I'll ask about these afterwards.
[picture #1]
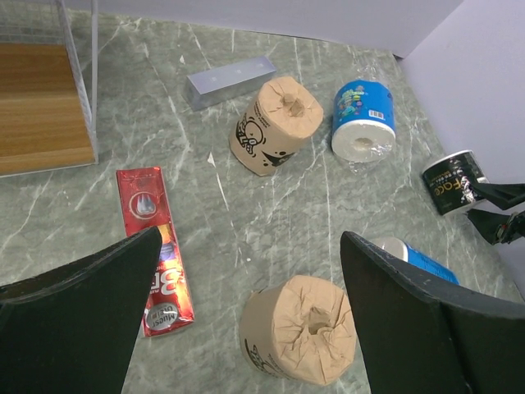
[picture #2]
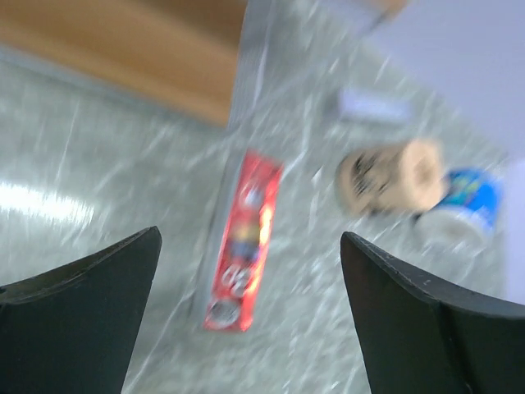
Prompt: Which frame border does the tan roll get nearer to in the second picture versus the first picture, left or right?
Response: Right

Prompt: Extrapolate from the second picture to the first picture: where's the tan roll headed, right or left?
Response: Left

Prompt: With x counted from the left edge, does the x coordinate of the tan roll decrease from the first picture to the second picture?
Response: No

